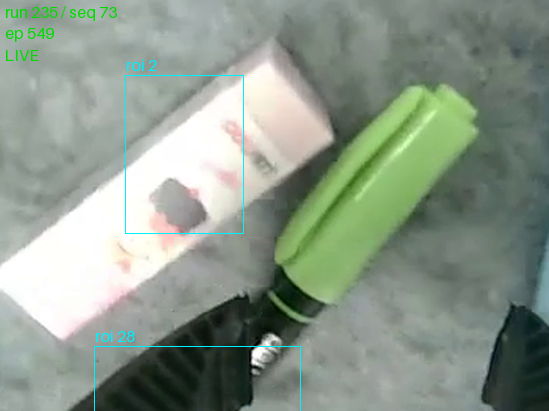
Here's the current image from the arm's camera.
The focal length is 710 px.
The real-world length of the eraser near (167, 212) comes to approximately 0.06 metres.
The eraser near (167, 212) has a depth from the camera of 0.12 metres.
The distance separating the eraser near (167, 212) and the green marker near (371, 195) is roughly 0.03 metres.
